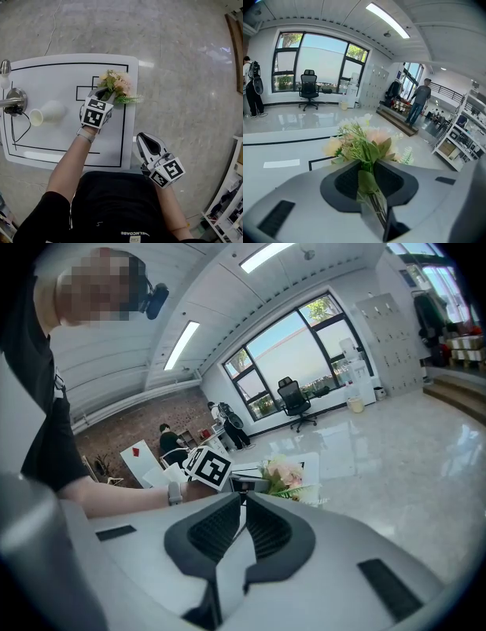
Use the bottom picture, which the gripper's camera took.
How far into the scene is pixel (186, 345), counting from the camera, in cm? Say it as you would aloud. two hundred eleven centimetres
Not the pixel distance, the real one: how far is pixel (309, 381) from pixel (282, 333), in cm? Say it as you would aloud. one hundred forty-one centimetres
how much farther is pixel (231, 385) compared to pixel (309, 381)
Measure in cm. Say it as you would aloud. ninety-five centimetres
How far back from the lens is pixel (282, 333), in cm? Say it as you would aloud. two hundred twenty-nine centimetres
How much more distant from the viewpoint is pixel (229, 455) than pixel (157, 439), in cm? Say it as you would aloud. eighty-three centimetres
